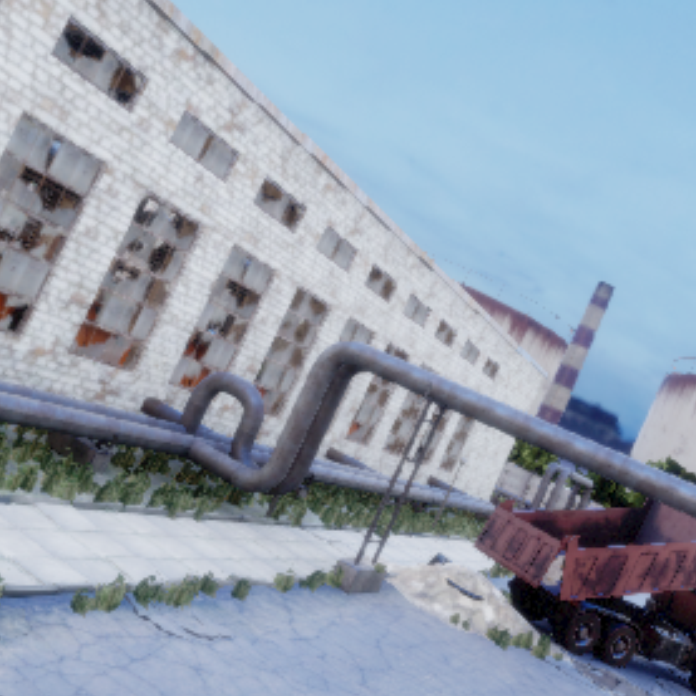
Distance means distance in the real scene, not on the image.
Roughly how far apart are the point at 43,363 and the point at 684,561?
19.3 meters

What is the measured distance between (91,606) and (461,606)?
11.9 meters

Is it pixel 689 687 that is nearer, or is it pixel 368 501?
pixel 689 687

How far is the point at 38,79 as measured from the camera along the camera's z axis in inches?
740

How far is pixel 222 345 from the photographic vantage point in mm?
58055

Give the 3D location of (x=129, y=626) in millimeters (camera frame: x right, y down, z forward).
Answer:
(-3036, 3872, 11265)

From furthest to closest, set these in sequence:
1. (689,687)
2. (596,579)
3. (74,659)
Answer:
(689,687) > (596,579) > (74,659)

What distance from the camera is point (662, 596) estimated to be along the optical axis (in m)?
27.3

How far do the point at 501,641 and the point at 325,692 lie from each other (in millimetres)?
9061

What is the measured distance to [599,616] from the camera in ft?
78.6

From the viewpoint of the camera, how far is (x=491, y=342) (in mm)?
49890

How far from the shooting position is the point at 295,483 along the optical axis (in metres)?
20.9

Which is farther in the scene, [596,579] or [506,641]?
[596,579]

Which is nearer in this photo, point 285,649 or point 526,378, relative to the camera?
point 285,649

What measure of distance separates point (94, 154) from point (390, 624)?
45.1 ft

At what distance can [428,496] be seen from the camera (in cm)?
3734

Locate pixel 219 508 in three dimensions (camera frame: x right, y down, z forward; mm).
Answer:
(-3300, 4137, 20850)

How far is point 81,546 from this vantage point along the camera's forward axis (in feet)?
44.4

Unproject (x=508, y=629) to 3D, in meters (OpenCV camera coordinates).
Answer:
(4.01, 6.99, 20.14)

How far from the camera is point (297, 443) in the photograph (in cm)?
2010

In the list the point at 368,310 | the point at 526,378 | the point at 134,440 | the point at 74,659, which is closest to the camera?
the point at 74,659

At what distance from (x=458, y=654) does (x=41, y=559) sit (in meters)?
9.52

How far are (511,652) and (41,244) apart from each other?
32.8 meters
